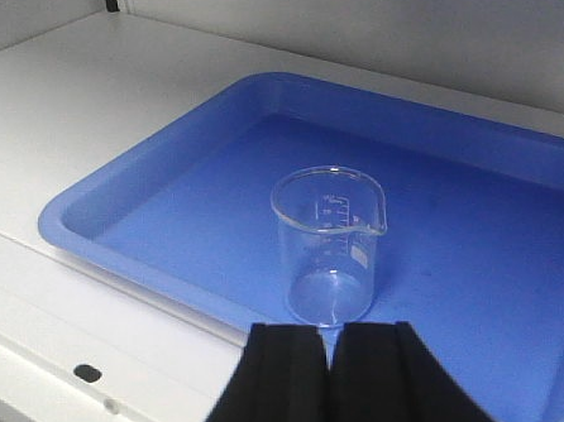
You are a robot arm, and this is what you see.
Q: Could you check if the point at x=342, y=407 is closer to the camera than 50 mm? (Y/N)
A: N.
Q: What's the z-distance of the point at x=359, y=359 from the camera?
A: About 97 mm.
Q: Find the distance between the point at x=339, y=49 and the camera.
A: About 635 mm.
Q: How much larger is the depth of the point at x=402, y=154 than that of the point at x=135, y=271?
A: About 128 mm.
